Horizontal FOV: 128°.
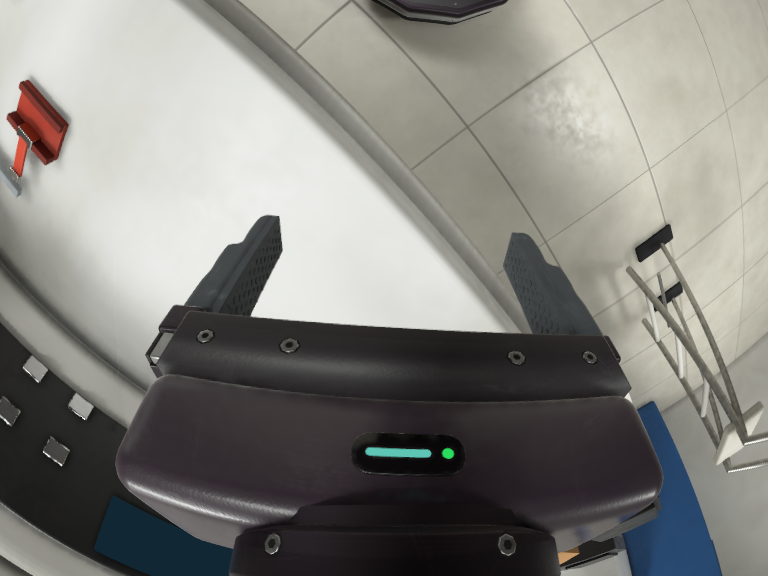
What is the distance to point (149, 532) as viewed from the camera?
1.139 ft

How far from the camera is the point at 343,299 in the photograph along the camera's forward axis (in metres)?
0.38

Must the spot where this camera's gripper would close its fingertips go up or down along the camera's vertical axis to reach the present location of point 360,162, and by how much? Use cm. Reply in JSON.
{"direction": "up", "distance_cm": 9.2}

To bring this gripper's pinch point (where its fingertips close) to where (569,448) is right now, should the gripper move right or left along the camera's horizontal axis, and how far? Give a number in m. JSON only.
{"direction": "right", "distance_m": 0.029}

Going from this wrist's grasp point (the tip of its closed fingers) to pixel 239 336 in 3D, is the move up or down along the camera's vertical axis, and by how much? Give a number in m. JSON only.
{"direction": "down", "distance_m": 0.034}

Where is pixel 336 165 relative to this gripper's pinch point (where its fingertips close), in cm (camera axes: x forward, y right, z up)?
(13.0, -4.8, 8.6)

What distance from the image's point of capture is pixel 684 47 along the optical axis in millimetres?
760

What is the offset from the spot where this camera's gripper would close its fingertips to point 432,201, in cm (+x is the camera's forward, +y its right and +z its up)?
(22.1, 5.0, 7.6)

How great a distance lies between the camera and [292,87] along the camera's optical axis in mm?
277

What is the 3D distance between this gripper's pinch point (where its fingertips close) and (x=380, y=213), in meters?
0.16

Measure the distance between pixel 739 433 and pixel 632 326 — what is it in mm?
1113

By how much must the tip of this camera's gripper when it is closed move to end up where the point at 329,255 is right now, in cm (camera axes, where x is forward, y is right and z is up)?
(18.6, -6.1, 1.0)

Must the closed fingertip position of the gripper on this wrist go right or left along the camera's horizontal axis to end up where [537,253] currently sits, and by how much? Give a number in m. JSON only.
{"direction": "right", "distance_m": 0.062}

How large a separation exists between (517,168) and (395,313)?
3.392ft

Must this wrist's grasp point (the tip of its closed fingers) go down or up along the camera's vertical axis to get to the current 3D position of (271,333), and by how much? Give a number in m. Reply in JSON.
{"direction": "down", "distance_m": 0.033}

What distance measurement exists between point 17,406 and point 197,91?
520 mm

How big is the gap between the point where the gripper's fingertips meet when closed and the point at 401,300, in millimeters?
221

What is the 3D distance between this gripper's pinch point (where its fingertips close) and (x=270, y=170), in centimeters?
19.2

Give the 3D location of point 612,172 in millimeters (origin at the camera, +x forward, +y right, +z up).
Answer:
(1138, 935, 473)

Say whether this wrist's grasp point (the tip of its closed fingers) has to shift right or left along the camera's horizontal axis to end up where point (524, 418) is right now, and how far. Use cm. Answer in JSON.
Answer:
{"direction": "right", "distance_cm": 2.1}
